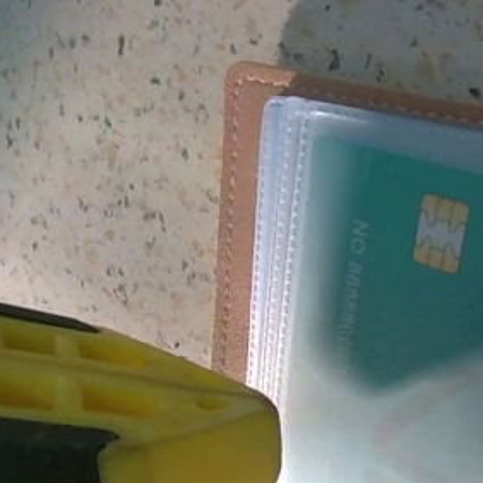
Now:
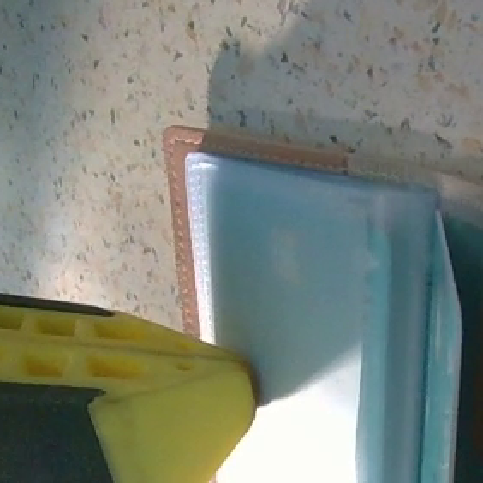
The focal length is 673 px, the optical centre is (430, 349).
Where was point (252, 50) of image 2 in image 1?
out of view
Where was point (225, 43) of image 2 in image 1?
out of view
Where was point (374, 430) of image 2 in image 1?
out of view
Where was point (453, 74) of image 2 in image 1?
out of view
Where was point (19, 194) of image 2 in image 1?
out of view
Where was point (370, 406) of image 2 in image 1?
out of view
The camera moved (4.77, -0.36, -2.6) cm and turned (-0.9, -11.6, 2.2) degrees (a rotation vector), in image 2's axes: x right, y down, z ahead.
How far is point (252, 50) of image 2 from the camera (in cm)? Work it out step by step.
In image 1: out of view, so can't triangulate
Depth ≈ 14.2 cm
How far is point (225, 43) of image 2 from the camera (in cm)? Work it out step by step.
In image 1: out of view, so can't triangulate
Depth ≈ 14.7 cm
